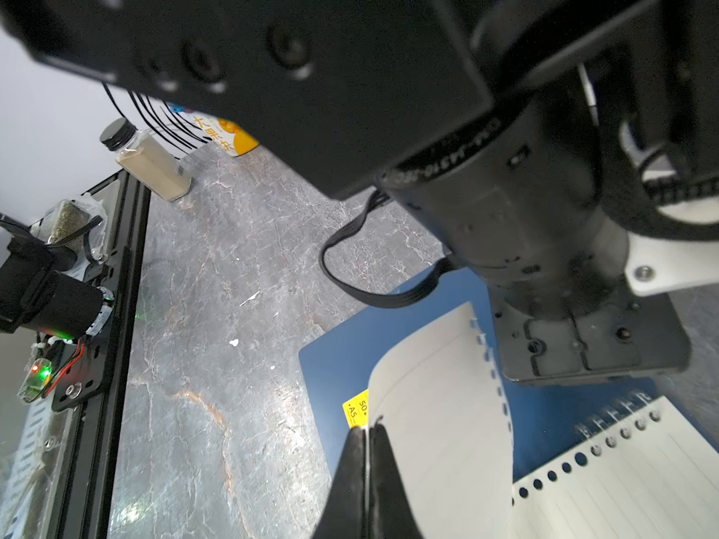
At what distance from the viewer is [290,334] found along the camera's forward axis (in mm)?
286

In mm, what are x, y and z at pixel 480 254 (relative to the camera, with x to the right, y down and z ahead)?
(37, -4, 90)

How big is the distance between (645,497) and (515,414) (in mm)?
69

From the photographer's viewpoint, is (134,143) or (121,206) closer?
(134,143)

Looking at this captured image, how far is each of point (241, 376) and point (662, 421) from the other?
0.31m

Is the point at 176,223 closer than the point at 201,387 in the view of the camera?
No

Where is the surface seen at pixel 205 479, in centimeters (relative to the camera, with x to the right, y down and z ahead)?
(-12.6, 16.1, 25.2)

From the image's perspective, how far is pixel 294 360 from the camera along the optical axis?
27.2 cm

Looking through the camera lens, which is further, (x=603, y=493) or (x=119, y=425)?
(x=119, y=425)

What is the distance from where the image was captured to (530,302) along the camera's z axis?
0.12 metres

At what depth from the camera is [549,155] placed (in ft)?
0.21

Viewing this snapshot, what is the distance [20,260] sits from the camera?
311 millimetres

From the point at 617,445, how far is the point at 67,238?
0.64m

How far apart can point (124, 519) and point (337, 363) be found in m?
0.22

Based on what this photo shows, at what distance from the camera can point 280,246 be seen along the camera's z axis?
0.34m

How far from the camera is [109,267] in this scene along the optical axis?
1.381 ft

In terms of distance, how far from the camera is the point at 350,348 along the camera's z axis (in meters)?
0.26
